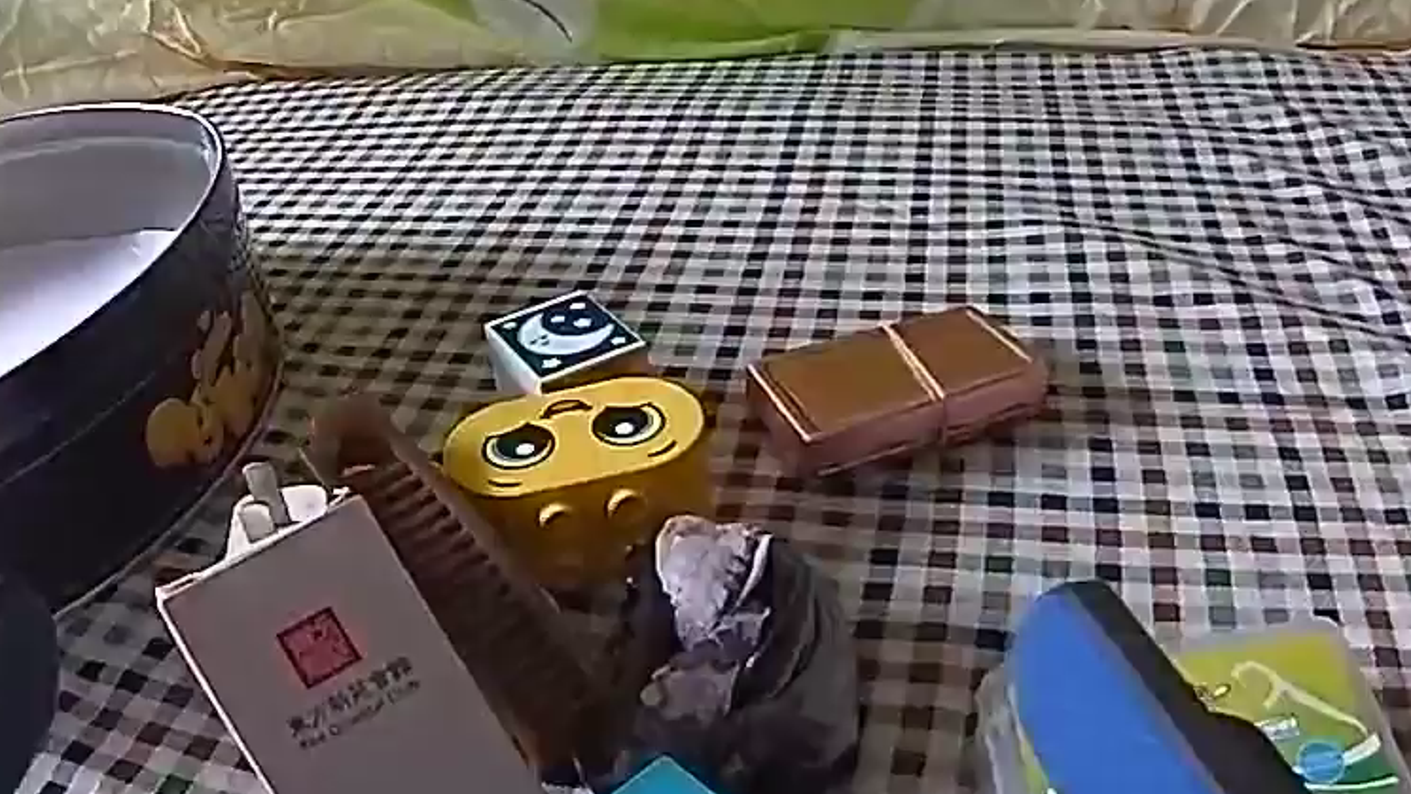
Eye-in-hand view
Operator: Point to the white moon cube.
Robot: (x=559, y=345)
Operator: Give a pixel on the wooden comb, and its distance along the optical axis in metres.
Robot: (x=463, y=575), 0.24 m
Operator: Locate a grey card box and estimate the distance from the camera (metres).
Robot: (x=360, y=730), 0.18 m
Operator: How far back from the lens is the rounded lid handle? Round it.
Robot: This photo doesn't show any rounded lid handle.
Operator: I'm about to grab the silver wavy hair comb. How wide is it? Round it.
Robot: There isn't a silver wavy hair comb in this view.
